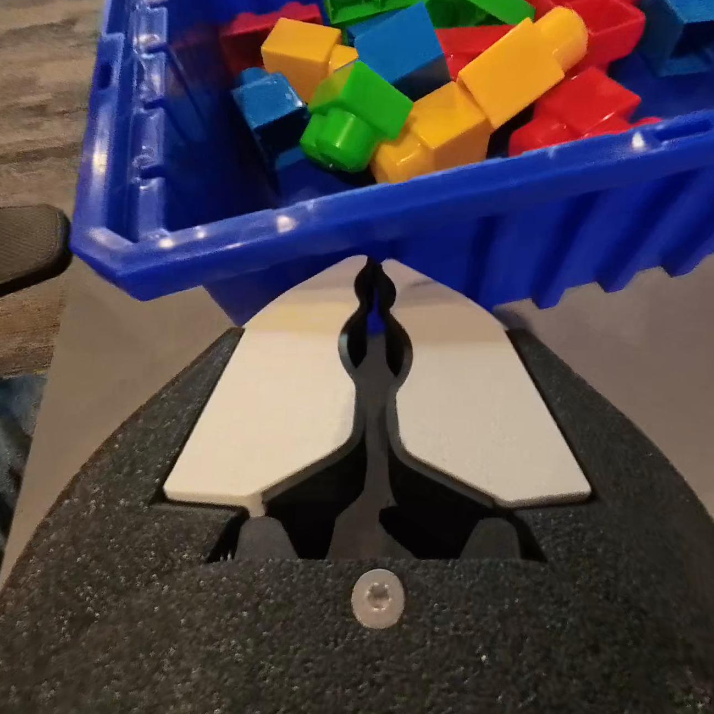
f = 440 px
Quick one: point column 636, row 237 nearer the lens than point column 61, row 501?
Nope
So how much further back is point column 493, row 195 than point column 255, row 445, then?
1.1 inches
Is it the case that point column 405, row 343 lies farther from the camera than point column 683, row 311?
Nope
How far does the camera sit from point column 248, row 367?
3.4 inches
